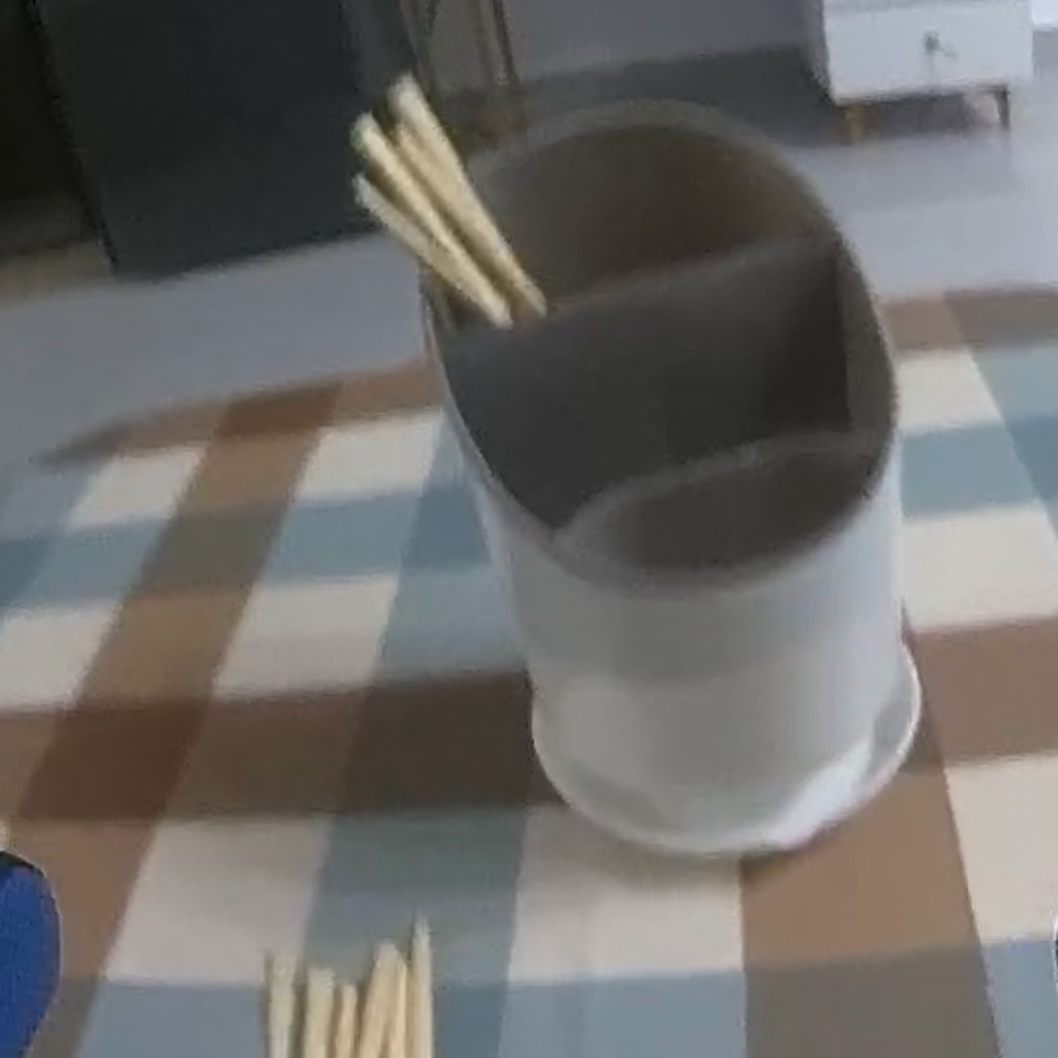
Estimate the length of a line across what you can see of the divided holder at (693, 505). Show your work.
True span ≈ 20.0 cm
Edge pixels: (596, 113), (793, 846)
Span in the image = sqrt((793 - 596)^2 + (846 - 113)^2) = 759 px
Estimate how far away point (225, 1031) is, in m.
0.297
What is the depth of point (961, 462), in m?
0.455
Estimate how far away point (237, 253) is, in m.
1.812
